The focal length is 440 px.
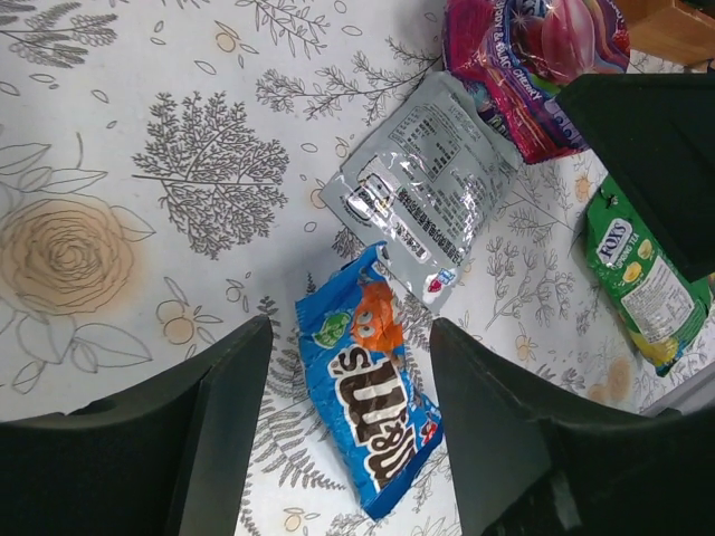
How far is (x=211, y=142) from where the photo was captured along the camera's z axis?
0.551 feet

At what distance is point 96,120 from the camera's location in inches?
5.75

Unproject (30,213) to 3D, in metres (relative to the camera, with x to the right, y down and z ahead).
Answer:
(-0.105, -0.019, 0.136)

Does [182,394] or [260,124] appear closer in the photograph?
[182,394]

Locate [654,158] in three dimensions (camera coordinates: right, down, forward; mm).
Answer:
(97, -38, 141)

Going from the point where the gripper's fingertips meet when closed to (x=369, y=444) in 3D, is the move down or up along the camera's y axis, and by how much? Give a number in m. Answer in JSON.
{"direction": "down", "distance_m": 0.055}

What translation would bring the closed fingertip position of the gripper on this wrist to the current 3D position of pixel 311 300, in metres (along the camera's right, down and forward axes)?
(-0.014, -0.009, 0.012)

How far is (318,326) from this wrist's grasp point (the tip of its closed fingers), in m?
0.015

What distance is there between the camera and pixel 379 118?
214mm

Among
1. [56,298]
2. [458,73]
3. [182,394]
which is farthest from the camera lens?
[458,73]

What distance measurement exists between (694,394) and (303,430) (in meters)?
0.454

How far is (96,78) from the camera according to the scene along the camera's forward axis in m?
0.146

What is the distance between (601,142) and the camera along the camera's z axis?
150 mm

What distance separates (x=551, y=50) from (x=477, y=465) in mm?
227

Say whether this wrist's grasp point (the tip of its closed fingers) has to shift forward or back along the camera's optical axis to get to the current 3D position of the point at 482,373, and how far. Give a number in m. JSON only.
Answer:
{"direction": "back", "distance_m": 0.055}

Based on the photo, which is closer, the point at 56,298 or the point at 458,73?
the point at 56,298

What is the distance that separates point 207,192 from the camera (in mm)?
167

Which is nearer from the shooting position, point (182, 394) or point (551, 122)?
point (182, 394)

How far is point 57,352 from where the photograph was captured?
141 mm

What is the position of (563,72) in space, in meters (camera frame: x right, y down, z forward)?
(0.113, -0.113, 0.239)

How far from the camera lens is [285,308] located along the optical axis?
187 mm

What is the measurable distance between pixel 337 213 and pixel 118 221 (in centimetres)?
8.9

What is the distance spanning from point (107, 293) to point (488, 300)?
0.200m

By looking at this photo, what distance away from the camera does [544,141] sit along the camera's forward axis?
0.757 ft

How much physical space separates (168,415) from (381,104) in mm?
185

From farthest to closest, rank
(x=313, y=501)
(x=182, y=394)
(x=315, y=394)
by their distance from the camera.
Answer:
(x=313, y=501), (x=315, y=394), (x=182, y=394)

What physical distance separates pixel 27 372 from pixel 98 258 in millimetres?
42
